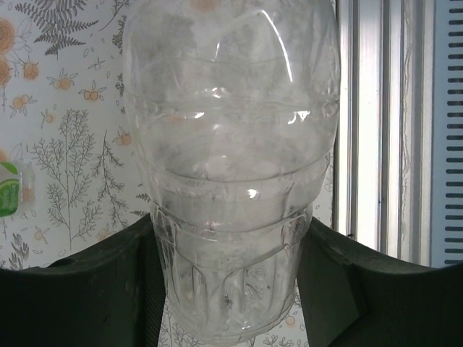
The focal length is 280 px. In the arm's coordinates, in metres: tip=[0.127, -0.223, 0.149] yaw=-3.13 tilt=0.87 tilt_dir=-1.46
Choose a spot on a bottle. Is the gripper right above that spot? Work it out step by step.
Bottle: at (17, 176)
Spot straight below the gripper: (248, 191)
Offset right in the image ≈ -0.237 m
Offset up in the image ≈ 0.016 m
Image right, in the arm's axes = (cos(yaw), sin(yaw)) = (cos(-3.13), sin(-3.13)) = (-1.000, -0.012)
Image up, in the arm's axes = (-sin(yaw), cos(yaw)) = (0.012, -1.000)
Move = offset right × image right + offset up × image up = -0.237 × (-1.000, -0.012) + 0.016 × (0.012, -1.000) = (0.237, -0.013) m
Goal = tip + move = (0.127, -0.223) + (0.237, -0.013) = (0.364, -0.236) m
Distance to move = √(0.237² + (-0.013)²) = 0.237 m
Lined up (within 0.02 m)? 0.237 ≥ 0.02, so no
